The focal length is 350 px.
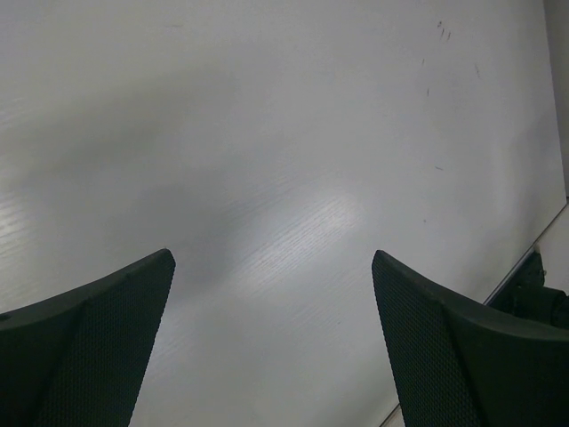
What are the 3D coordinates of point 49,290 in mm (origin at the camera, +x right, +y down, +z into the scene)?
(-157, 49, 231)

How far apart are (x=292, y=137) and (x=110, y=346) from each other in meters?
0.26

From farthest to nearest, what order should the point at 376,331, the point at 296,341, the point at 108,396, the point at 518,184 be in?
the point at 518,184 > the point at 376,331 > the point at 296,341 > the point at 108,396

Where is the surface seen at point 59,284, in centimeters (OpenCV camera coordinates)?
(-15.2, 4.6, 23.3)

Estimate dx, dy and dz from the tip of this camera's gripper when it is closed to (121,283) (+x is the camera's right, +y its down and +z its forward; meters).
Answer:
(-0.042, 0.003, -0.046)

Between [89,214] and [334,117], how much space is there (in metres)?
0.24

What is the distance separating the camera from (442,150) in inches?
17.88

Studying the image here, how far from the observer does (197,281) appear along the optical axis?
11.27 inches

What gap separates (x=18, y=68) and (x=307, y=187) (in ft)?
0.77

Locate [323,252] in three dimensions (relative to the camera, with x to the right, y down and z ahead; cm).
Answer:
(3.9, 3.6, 35.7)

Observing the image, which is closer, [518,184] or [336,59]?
[336,59]

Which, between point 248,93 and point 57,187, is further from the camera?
point 248,93

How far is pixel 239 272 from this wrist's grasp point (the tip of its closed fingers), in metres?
0.16

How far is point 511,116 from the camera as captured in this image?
54.6cm

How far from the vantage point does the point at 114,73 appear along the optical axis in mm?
242

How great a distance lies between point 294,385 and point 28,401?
0.32 meters

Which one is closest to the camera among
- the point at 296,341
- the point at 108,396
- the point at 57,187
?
the point at 108,396

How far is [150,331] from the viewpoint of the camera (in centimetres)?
12.4

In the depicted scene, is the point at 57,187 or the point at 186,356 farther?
the point at 186,356

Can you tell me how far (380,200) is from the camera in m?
0.40

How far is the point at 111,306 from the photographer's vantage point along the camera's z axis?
97 millimetres

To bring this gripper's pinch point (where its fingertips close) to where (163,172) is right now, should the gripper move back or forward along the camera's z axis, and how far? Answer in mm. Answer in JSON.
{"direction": "forward", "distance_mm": 116}

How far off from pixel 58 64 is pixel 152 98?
2.37 inches

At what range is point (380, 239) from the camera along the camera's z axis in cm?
40.2

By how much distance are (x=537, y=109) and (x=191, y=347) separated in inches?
26.09

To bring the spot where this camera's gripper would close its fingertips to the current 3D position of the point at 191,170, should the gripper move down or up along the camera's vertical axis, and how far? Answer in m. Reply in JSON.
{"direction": "up", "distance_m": 0.053}

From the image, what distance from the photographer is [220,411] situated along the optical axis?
1.005ft
